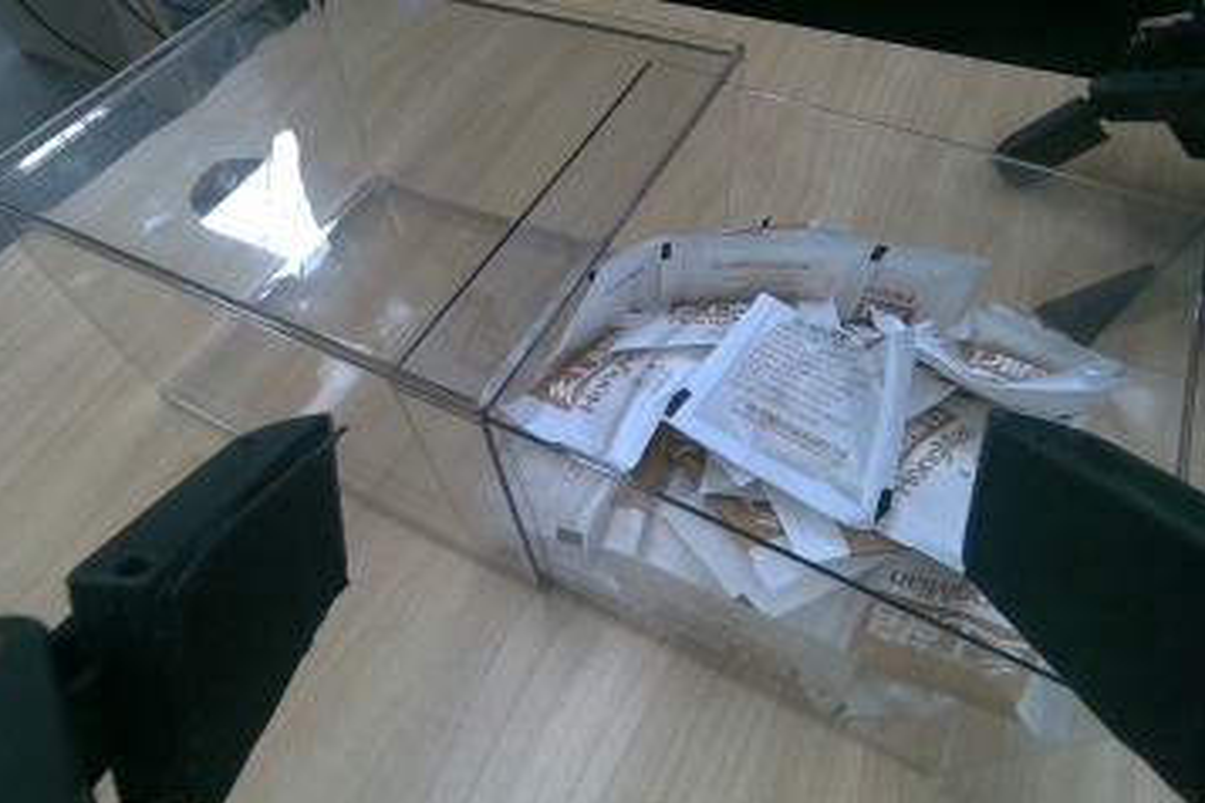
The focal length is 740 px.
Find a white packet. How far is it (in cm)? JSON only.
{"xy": [794, 403], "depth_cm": 19.5}
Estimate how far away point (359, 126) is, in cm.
35.4
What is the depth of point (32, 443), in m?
0.298
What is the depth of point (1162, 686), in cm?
6.8
